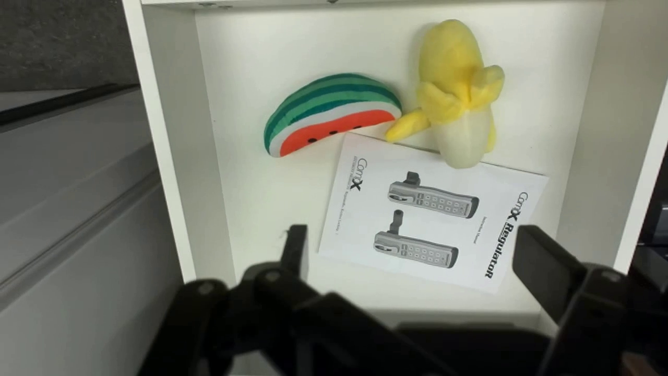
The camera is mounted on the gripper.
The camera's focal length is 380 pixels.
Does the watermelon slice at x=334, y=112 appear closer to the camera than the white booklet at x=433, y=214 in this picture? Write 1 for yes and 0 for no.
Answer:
1
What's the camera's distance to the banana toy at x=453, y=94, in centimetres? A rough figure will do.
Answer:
The range from the camera to the banana toy at x=453, y=94 is 32 centimetres.
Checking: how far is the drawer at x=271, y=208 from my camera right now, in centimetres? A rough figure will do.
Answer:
The drawer at x=271, y=208 is at a depth of 43 centimetres.
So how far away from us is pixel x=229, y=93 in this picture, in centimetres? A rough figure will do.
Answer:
Pixel x=229, y=93 appears at a camera distance of 38 centimetres.
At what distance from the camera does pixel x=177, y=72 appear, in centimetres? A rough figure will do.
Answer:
Pixel x=177, y=72 has a depth from the camera of 32 centimetres.
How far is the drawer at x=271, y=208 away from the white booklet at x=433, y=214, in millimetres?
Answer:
Taking depth into account, the drawer at x=271, y=208 and the white booklet at x=433, y=214 are 180 millimetres apart.
